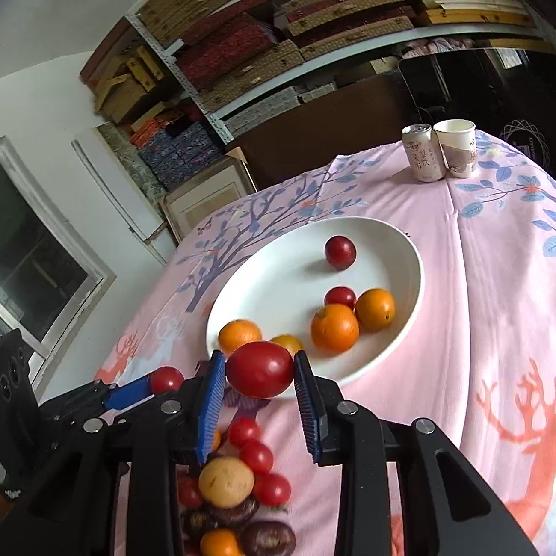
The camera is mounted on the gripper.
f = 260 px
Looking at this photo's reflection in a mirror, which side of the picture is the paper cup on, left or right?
left

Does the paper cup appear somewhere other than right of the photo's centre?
no

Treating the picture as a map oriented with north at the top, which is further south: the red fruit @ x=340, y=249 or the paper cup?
the red fruit

